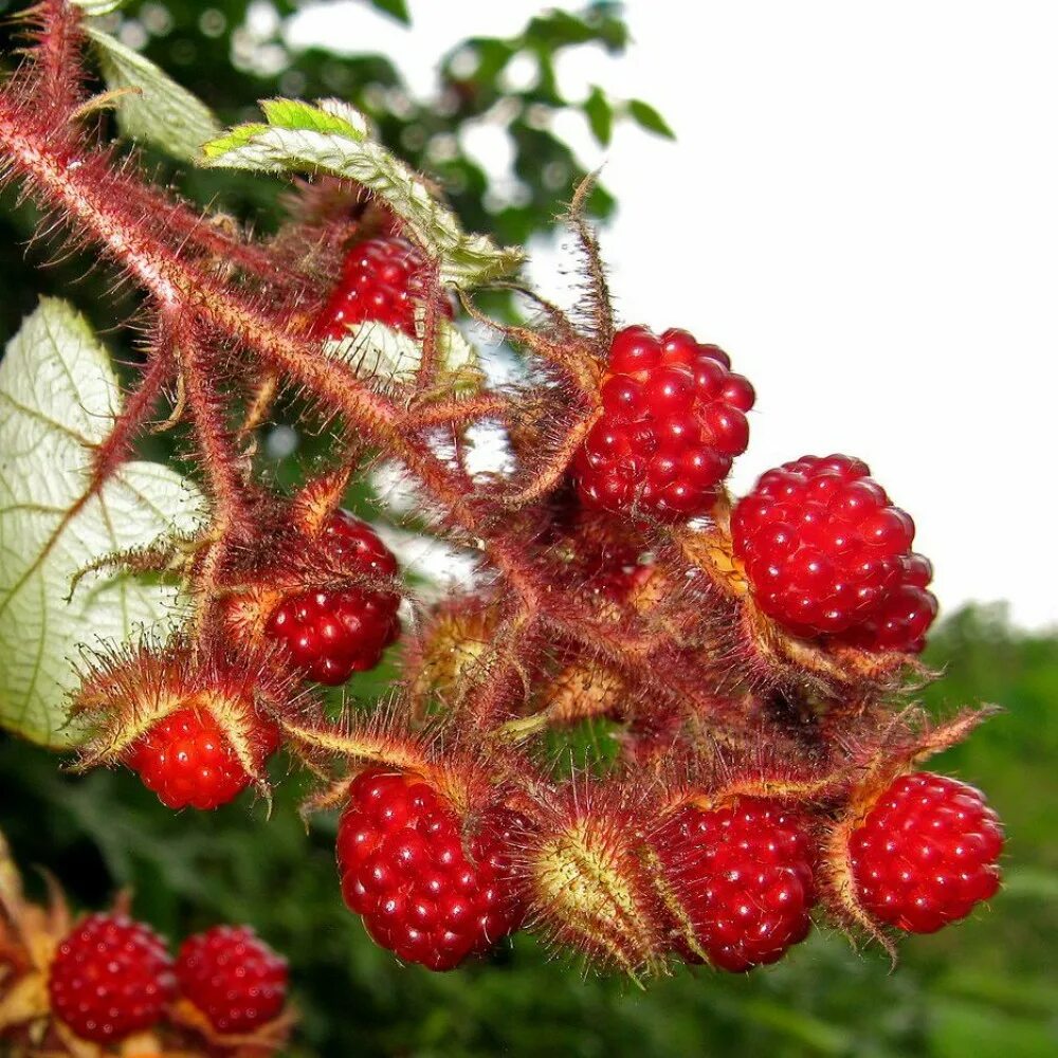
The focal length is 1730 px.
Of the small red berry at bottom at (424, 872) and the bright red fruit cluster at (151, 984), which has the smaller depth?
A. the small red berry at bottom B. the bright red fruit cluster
A
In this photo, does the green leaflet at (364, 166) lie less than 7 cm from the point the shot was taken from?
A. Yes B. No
B
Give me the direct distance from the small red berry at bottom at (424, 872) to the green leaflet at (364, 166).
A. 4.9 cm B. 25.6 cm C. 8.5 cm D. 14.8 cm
A
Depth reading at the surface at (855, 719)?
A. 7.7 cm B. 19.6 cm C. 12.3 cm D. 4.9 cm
C
